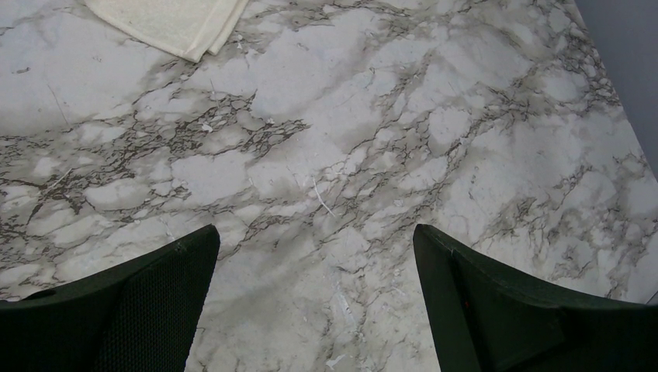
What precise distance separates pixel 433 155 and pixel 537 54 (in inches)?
10.79

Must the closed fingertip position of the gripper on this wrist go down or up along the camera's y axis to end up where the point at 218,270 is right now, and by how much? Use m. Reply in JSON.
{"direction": "down", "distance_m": 0.044}

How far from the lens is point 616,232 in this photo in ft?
1.564

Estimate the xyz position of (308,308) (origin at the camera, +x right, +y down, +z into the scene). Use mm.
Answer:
(-20, 100, 283)

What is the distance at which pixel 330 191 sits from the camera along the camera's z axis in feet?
1.027

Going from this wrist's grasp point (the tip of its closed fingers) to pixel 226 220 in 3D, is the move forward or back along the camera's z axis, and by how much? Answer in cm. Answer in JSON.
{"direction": "forward", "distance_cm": 12.2}

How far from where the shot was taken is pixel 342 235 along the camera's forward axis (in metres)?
0.308

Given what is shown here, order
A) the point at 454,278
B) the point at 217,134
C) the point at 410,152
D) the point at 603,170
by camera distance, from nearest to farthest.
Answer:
the point at 454,278 < the point at 217,134 < the point at 410,152 < the point at 603,170

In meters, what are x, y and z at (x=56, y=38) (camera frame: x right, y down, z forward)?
(-0.206, -0.113, 0.249)

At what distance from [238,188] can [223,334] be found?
0.114 metres

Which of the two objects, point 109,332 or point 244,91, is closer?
point 109,332

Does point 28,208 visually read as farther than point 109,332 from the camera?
Yes

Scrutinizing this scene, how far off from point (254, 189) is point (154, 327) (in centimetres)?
19.5

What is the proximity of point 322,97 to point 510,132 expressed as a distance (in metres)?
0.259

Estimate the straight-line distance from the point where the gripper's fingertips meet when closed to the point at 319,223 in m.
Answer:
0.153

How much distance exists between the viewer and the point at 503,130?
0.426 m

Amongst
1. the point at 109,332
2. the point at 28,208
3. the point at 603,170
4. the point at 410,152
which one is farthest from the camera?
the point at 603,170

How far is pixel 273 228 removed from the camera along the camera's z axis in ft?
0.935

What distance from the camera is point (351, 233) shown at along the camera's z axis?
0.313 metres

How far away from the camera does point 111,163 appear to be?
247 millimetres

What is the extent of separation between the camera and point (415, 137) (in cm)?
36.5

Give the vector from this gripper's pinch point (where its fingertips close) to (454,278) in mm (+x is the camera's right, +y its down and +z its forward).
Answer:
(45, 9, -45)

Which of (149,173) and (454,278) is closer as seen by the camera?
(454,278)

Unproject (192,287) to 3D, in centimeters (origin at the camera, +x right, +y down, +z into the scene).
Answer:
(-5.0, 3.5, 12.0)

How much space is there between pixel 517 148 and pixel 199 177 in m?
0.383

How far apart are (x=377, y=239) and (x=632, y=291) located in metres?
0.413

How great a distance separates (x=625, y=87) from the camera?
562 mm
